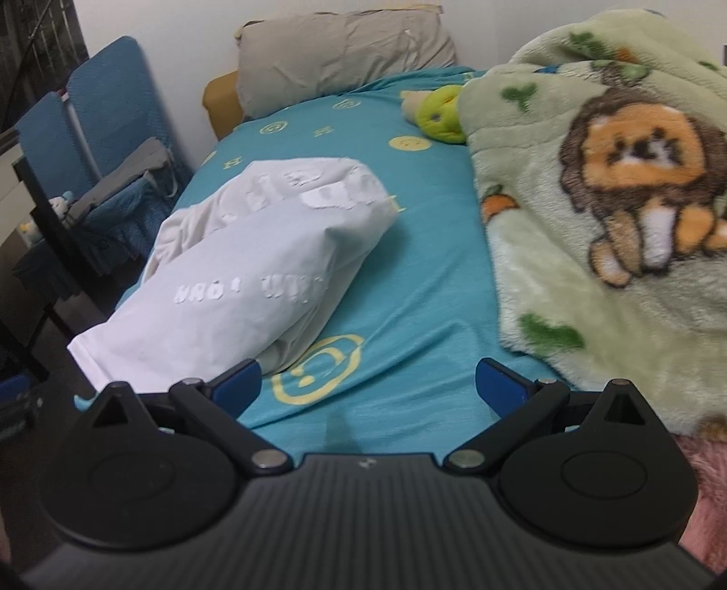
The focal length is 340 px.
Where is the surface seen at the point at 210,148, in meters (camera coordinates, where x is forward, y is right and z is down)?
(1.122, -0.611, -0.508)

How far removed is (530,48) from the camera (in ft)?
1.083

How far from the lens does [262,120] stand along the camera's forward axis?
0.879 m

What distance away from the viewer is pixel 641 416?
0.061 m

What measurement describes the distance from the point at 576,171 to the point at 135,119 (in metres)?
1.349

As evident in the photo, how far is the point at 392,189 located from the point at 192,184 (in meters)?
0.483

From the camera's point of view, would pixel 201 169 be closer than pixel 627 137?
No

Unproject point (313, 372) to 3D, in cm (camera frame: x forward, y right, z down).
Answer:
(23.6, -4.1, 6.6)

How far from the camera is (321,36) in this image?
0.804 meters

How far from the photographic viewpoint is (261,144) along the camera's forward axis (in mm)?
713

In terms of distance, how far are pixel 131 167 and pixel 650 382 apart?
1270 mm

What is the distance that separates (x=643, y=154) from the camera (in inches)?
7.19

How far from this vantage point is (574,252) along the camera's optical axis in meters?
0.252

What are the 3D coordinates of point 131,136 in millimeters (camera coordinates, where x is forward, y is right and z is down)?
(955, -898, -547)

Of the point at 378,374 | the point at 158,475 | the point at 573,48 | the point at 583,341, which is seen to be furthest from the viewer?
the point at 573,48

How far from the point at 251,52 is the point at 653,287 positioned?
1112mm

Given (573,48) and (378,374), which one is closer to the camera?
(378,374)

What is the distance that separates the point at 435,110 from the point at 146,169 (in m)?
0.830

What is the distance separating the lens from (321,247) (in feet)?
0.816

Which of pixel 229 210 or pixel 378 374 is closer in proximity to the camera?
pixel 378 374

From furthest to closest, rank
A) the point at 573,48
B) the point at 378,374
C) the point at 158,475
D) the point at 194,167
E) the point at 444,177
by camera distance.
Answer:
the point at 194,167, the point at 444,177, the point at 573,48, the point at 378,374, the point at 158,475

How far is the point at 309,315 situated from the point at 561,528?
235mm

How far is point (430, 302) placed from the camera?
0.275 metres
